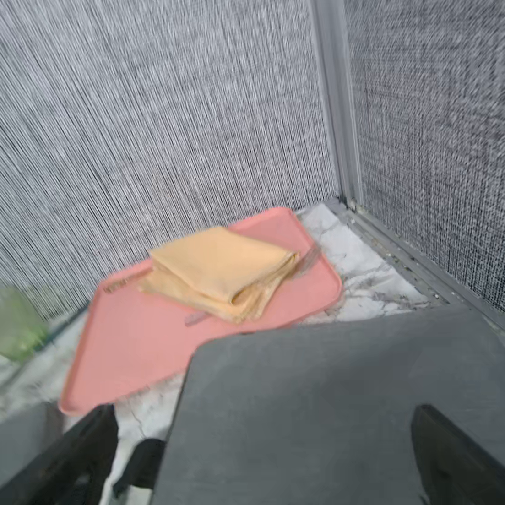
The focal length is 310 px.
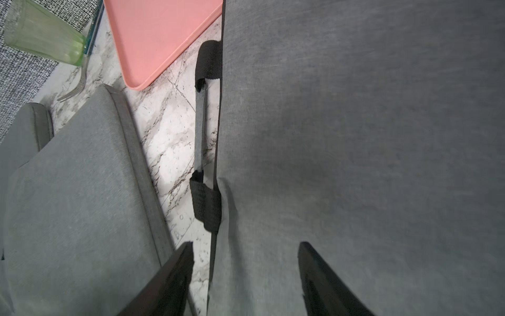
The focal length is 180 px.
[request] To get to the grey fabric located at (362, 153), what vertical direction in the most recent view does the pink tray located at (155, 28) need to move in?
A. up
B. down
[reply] B.
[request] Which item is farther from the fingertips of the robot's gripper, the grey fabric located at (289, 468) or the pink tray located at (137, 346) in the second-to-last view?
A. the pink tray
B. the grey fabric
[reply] A.
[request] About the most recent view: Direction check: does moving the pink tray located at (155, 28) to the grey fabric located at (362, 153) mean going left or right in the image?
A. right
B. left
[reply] A.
